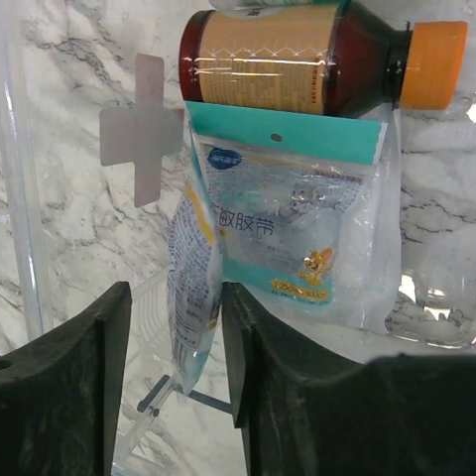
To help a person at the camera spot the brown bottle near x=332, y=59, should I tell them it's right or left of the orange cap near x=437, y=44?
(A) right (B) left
(B)
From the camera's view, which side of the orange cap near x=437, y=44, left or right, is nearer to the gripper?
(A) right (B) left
(B)
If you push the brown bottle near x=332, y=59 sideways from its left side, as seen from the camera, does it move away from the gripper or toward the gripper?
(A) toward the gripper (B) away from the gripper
(B)
